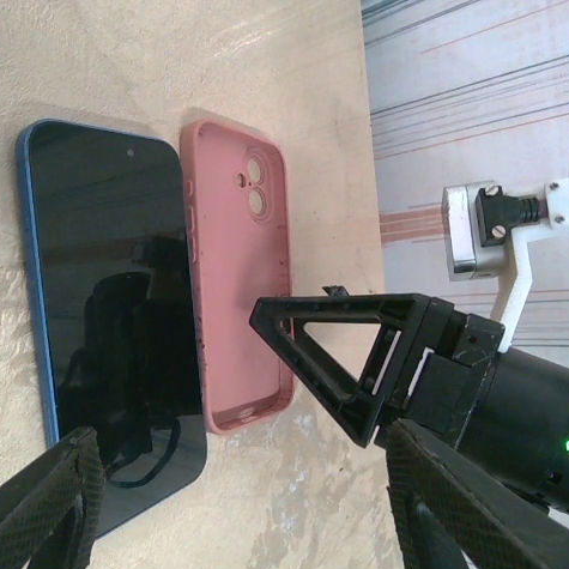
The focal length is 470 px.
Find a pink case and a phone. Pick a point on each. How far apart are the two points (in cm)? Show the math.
Pink case: pixel (234, 200), depth ≈ 24.9 cm
Phone: pixel (101, 191), depth ≈ 17.3 cm
Offset in the image plane ≈ 5.0 cm
Depth offset = 24.9 - 17.3 = 7.6 cm
Distance = √(offset in the image plane² + depth offset²) = √(5.0² + 7.6²) = 9.1 cm
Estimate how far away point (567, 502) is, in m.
0.17
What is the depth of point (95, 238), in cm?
17.0
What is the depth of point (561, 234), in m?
0.19
